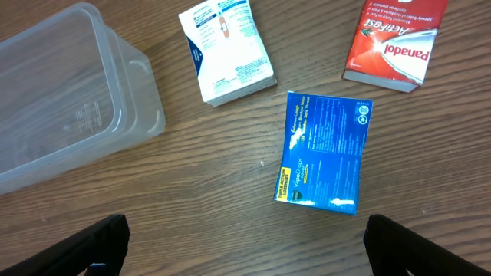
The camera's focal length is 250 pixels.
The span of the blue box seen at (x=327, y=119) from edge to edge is 7.2cm.
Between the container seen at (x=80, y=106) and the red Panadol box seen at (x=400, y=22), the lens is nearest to the red Panadol box.
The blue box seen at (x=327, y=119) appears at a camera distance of 24.2cm.
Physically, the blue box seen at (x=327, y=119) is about 10.8cm in length.
